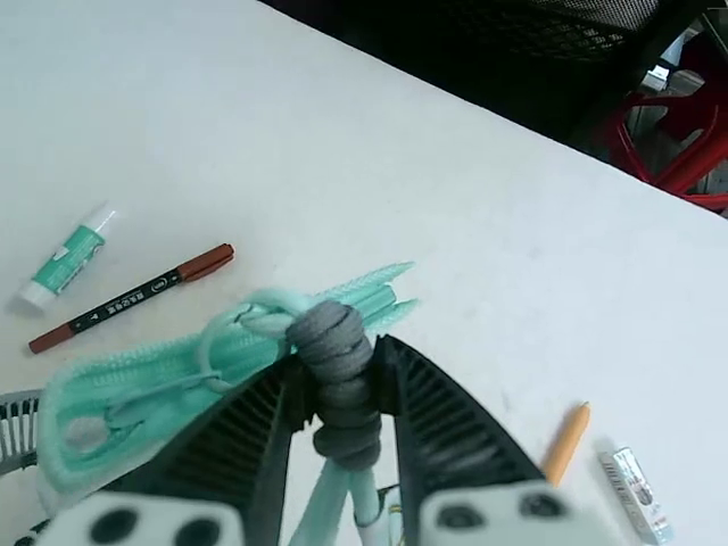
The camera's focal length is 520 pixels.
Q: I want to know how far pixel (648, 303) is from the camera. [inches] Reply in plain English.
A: Roughly 16.0 inches from the viewpoint.
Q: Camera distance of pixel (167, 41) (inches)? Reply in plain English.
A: It's 17.7 inches away.
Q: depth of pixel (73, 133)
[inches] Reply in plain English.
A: Pixel (73, 133) sits about 15.9 inches away.
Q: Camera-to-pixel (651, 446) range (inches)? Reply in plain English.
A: The camera is 14.2 inches from pixel (651, 446).
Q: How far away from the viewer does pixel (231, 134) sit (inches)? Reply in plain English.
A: I'd say 16.5 inches.
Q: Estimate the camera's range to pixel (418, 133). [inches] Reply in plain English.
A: The depth is 17.4 inches.
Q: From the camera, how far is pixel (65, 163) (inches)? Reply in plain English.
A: 15.4 inches from the camera.
